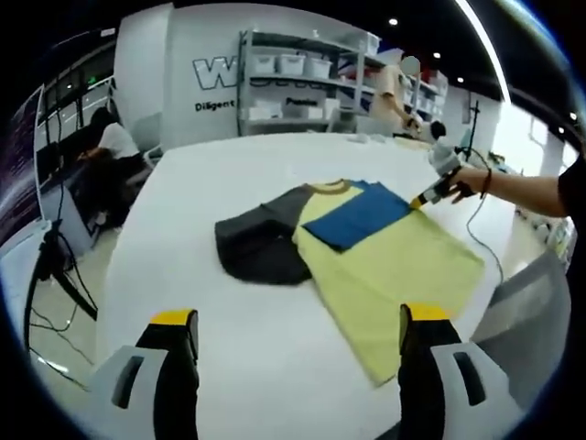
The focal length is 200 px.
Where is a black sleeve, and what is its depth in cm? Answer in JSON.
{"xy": [257, 251], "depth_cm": 29.2}
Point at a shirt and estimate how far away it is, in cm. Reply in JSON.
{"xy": [387, 78], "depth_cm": 121.0}
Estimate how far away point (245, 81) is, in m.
1.582
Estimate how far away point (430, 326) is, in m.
0.065
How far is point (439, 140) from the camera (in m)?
0.310
